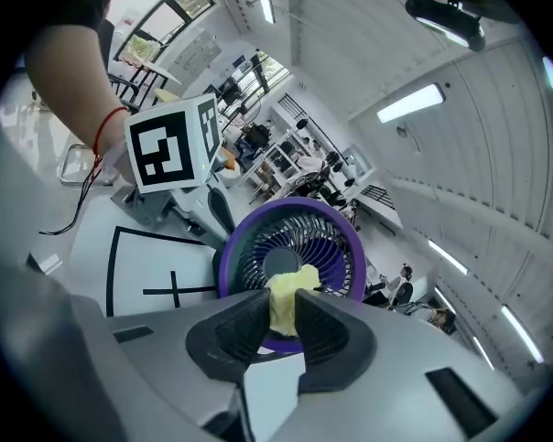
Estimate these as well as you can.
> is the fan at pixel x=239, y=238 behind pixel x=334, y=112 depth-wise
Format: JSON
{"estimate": false}
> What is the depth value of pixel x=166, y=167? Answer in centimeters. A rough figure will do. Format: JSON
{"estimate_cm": 9}
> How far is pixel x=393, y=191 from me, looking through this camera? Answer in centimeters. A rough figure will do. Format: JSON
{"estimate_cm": 314}
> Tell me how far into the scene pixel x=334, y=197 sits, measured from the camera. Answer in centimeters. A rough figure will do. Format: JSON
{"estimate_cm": 290}
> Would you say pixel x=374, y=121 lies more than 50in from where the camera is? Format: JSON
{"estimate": true}
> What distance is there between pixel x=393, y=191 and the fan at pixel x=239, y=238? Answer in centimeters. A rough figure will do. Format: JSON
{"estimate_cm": 457}
